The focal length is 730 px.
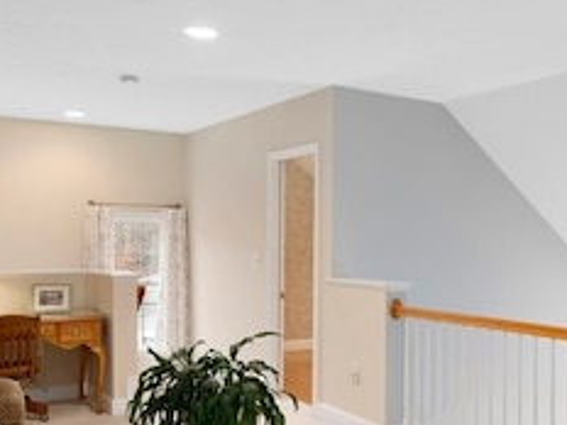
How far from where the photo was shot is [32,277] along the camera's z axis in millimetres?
6016

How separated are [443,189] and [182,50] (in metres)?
2.26

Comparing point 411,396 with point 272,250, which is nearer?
point 411,396

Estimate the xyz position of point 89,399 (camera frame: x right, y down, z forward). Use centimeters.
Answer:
(-144, 144, 593)

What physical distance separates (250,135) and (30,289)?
2096 mm

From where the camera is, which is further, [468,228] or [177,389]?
[468,228]

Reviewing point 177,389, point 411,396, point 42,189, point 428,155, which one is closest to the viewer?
point 177,389

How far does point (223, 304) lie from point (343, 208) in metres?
2.11

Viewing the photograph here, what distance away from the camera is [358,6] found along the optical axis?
3.47m

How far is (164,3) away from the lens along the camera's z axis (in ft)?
11.9

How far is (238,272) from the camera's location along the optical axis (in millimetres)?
6516

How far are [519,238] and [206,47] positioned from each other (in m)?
3.08

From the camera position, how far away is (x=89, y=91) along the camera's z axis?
580 centimetres

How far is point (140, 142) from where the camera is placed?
25.0 feet

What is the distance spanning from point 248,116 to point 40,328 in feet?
7.74

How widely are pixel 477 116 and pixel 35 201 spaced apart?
4149mm

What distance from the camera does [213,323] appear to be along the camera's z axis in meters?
6.98

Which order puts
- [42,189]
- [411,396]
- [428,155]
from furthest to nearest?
1. [42,189]
2. [428,155]
3. [411,396]

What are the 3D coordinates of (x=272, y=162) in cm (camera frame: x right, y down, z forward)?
(-5, -39, 594)

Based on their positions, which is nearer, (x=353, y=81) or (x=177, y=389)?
(x=177, y=389)

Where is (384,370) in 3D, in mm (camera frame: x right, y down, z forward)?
(655, 994, 4549)

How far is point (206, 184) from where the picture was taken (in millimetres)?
7213

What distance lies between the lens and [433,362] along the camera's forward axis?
446 centimetres
